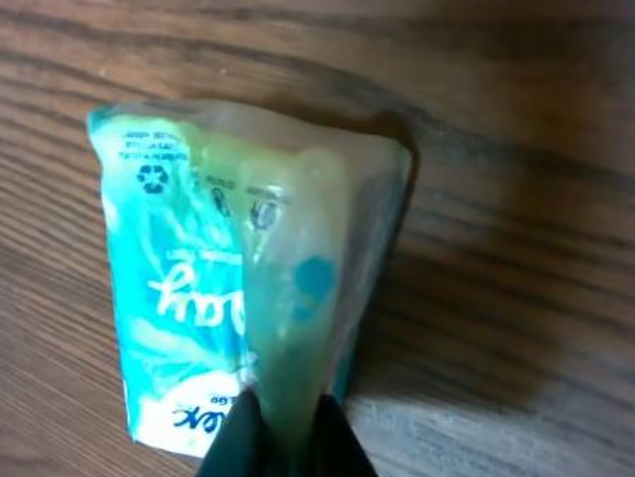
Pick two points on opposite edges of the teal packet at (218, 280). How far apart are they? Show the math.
True span ≈ 7.3 cm
Endpoints: (178, 451), (259, 109)
Span in pixels = √((259 - 178)² + (451 - 109)²) = 351 px
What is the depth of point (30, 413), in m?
0.173
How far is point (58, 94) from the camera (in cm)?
11.1
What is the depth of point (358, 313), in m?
0.092
